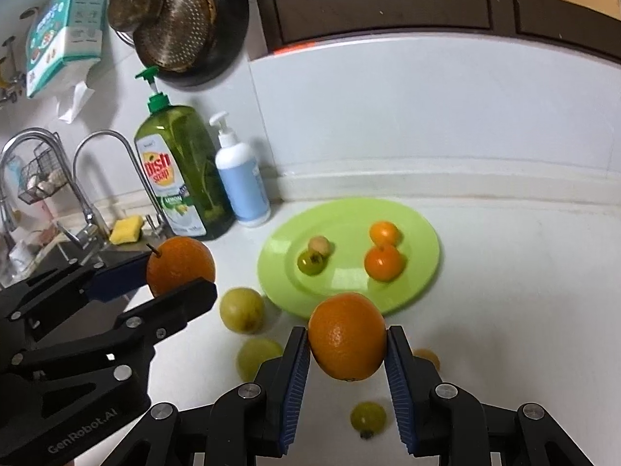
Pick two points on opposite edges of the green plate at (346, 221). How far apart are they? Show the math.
Actual size ~ 22.0 cm
Edge pixels: (258, 261), (439, 252)
Size in the image = sqrt((439 - 258)**2 + (261 - 252)**2) = 181 px
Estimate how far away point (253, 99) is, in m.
0.408
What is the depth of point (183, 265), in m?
0.131
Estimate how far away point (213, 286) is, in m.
0.136
